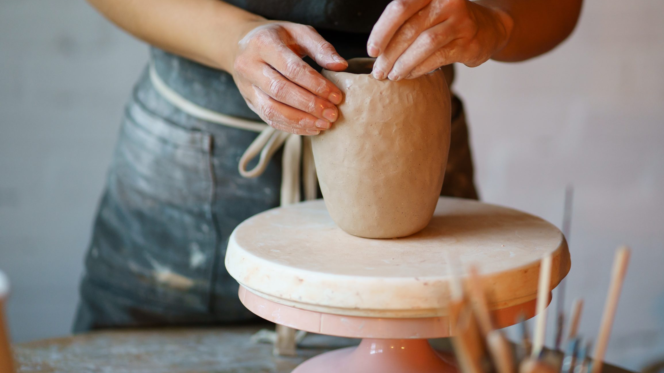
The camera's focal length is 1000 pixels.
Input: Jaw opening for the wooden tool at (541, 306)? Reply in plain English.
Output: That'd be about 0.7 centimetres.
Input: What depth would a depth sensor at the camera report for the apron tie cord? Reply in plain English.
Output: Looks like 110.1 centimetres.
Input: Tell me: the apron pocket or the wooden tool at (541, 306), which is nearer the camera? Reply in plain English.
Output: Closer: the wooden tool
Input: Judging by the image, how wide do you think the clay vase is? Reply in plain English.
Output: I'd say 12.7 centimetres.
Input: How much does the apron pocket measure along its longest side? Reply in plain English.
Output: My estimate is 22.9 centimetres.
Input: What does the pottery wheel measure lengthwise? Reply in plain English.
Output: It's about 30.5 centimetres long.
